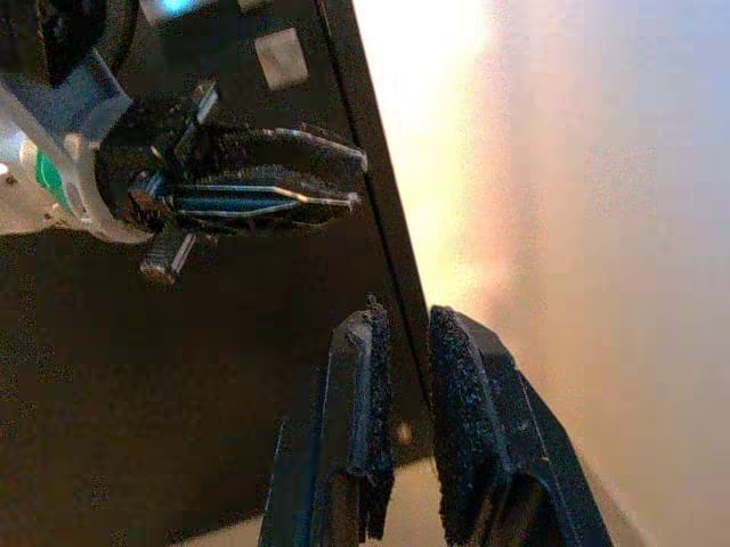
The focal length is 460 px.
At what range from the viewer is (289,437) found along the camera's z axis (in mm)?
73

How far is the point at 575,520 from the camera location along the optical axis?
0.204 ft

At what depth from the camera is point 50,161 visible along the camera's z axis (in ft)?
0.56

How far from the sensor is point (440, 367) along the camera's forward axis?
0.297 ft

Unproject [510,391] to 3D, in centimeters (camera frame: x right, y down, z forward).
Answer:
(2.5, 2.1, 7.8)

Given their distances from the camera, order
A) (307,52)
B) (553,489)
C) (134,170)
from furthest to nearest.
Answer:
(307,52)
(134,170)
(553,489)

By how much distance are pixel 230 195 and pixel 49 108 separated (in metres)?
0.07

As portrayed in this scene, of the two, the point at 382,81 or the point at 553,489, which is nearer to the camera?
the point at 553,489

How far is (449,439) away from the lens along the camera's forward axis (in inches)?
3.10

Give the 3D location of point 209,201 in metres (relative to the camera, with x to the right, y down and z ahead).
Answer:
(-0.055, -0.024, 0.164)

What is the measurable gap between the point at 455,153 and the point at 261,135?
0.41 metres

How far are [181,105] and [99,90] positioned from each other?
3.4cm

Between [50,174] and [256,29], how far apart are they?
383 millimetres

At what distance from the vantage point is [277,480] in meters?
0.07

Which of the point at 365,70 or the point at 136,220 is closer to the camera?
the point at 136,220

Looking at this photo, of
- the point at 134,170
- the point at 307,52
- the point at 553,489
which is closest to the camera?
the point at 553,489

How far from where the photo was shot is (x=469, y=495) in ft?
0.23

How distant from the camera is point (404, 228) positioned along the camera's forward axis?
605mm

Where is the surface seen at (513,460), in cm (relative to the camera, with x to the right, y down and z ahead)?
(2.2, 2.8, 6.8)

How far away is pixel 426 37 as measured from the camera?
0.51m

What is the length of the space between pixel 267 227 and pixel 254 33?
16.20 inches

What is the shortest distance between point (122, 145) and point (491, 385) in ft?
0.50

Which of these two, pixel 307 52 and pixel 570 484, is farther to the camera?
pixel 307 52
